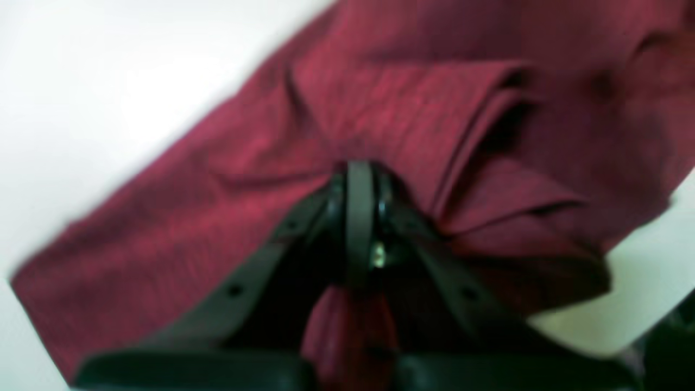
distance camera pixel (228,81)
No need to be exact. 5 in
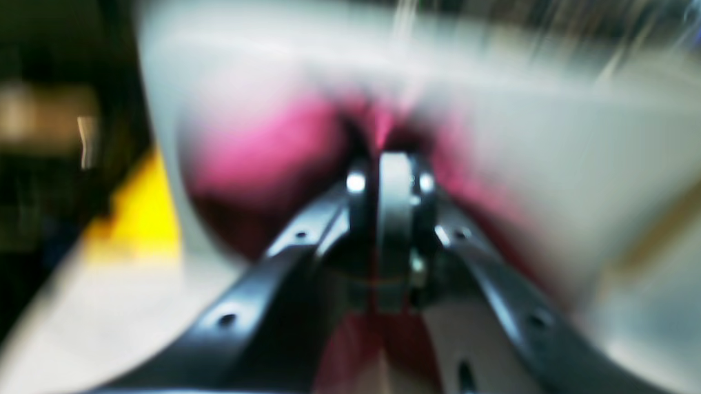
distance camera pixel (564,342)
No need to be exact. 2 in
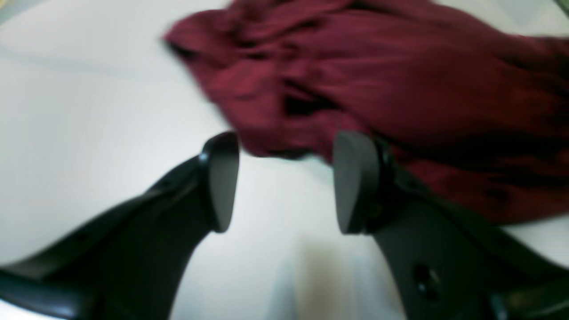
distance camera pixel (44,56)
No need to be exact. 11 in
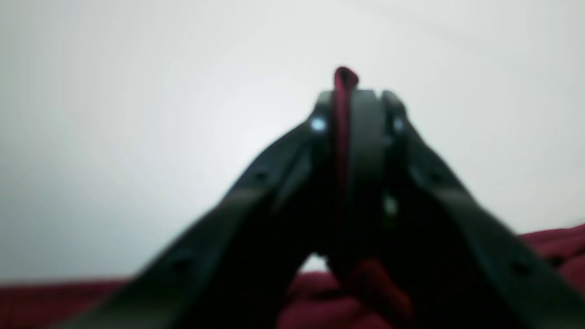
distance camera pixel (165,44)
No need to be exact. 13 in
